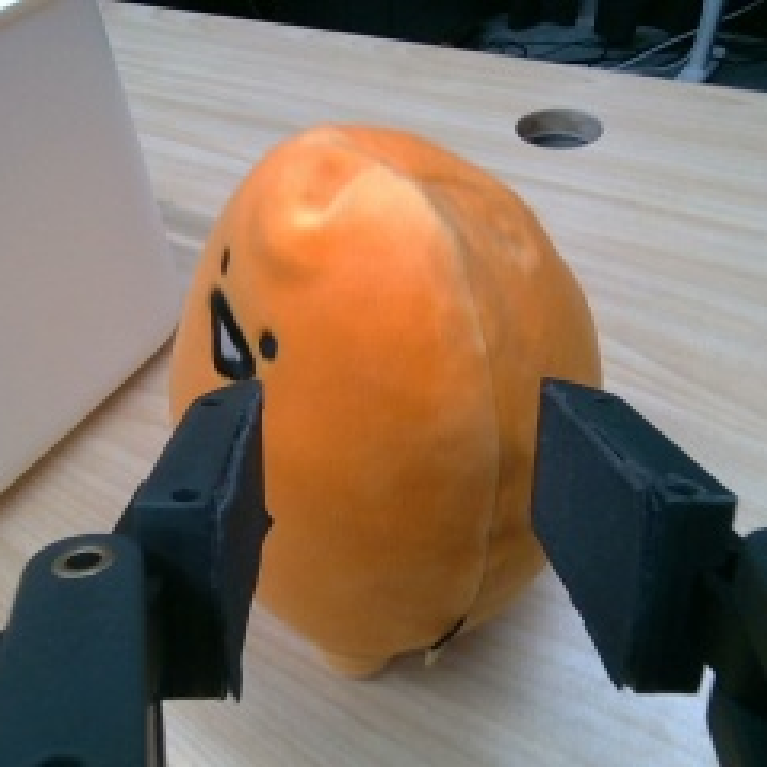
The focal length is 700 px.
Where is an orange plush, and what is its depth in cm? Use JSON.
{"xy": [385, 298], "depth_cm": 13.1}
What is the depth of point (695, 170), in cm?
36.9
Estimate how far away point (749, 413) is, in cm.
25.8
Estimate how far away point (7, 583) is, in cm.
24.4
